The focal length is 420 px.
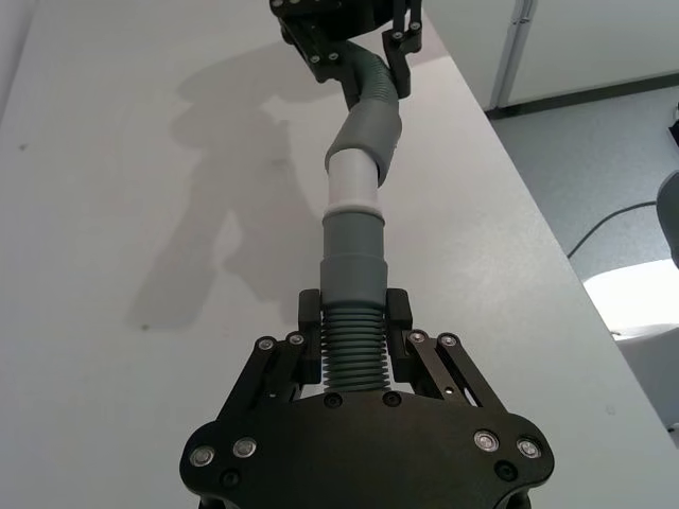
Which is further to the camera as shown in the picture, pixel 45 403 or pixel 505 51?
pixel 505 51

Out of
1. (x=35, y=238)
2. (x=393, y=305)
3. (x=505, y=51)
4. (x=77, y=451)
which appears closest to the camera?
(x=393, y=305)

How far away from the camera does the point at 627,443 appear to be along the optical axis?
24.7 centimetres

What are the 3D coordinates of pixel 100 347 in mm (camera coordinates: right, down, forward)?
(-182, 70, 316)

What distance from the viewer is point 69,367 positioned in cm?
30.8

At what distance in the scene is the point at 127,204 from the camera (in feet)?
1.281

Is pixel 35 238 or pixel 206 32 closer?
pixel 35 238

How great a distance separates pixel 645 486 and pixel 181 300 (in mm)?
329

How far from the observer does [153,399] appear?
0.291 metres

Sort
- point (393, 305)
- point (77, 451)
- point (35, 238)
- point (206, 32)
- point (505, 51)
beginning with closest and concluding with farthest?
point (393, 305), point (77, 451), point (35, 238), point (206, 32), point (505, 51)

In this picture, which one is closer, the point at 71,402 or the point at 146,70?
the point at 71,402

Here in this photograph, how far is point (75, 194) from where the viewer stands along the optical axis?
0.401 metres

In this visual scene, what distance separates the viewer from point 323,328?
17.4cm

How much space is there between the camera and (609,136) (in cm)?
155.0

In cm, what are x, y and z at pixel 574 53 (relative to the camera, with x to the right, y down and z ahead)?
(82.4, -70.8, 144.3)

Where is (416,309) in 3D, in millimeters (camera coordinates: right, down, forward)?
(59, 40, 314)

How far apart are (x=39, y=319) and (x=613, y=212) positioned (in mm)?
1549

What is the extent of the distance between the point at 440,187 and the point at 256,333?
0.207 metres

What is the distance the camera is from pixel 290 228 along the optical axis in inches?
14.18

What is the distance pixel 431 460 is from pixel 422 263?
0.771 feet

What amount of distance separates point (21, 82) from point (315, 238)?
0.455 meters

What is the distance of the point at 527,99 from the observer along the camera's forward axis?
5.118ft
